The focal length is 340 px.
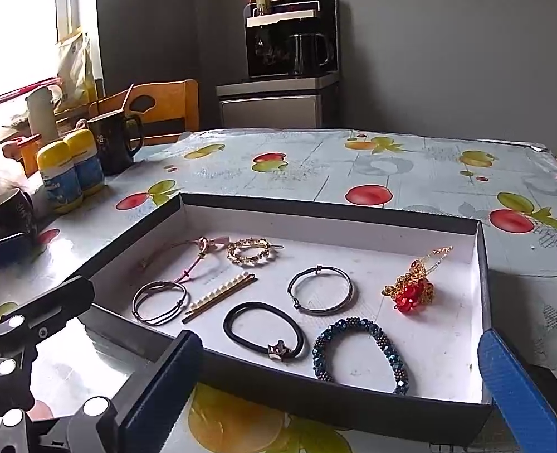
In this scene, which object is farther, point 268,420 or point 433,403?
point 268,420

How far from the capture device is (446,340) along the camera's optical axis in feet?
0.611

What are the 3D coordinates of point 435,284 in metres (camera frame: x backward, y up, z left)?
(-0.234, -0.043, -0.116)

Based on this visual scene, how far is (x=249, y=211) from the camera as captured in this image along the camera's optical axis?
0.325 metres

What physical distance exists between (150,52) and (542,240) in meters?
1.459

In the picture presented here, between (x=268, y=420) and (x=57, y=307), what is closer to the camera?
(x=57, y=307)

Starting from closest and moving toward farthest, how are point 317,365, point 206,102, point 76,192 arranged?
point 317,365
point 76,192
point 206,102

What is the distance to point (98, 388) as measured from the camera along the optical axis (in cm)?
19.1

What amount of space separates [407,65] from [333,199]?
3.719 ft

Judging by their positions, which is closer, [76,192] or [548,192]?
[548,192]

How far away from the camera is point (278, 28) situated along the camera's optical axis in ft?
4.126

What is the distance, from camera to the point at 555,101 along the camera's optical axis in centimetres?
101.0

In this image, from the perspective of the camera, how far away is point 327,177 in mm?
450

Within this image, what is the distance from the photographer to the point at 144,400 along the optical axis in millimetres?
70

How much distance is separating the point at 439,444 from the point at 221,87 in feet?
4.102

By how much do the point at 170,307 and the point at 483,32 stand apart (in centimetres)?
143.5

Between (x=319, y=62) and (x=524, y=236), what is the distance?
46.75 inches

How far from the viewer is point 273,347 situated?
0.199 metres

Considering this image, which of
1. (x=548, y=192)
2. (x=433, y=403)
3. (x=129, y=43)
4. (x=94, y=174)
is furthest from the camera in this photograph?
(x=129, y=43)

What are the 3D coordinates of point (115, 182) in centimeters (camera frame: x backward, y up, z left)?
(-56.8, 7.9, 29.7)

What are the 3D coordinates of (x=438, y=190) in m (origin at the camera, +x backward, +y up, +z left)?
(-0.380, 0.045, -0.190)

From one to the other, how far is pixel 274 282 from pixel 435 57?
1.307 m

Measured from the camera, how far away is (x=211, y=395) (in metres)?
0.182
